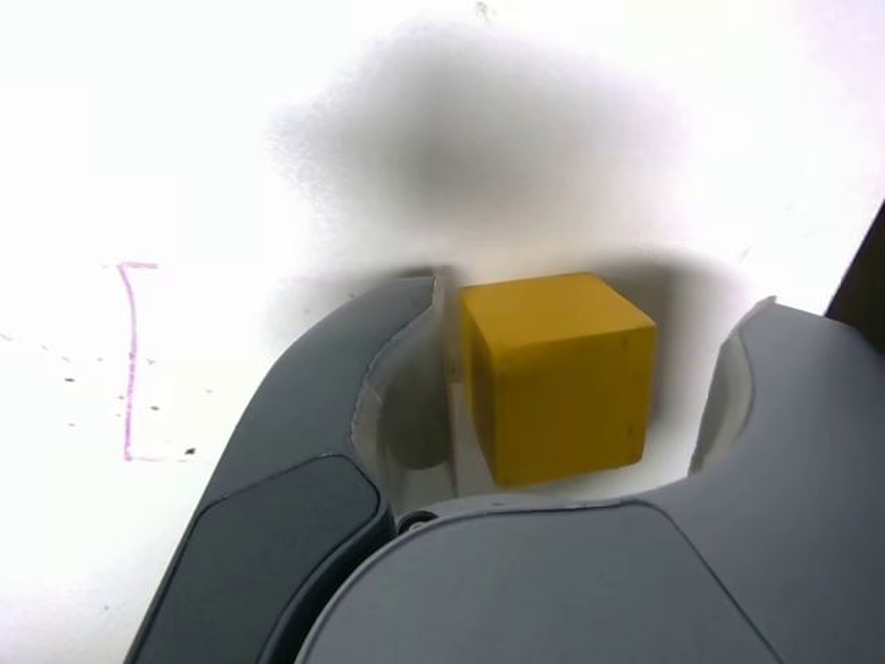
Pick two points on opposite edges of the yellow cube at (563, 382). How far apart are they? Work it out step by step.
Actual span ≈ 5.2 cm
Endpoints: (550, 277), (575, 476)
Span in the image = √((575 − 550)² + (476 − 277)²) = 201 px
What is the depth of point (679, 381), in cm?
17.4
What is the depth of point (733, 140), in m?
0.144
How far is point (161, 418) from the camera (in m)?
0.154
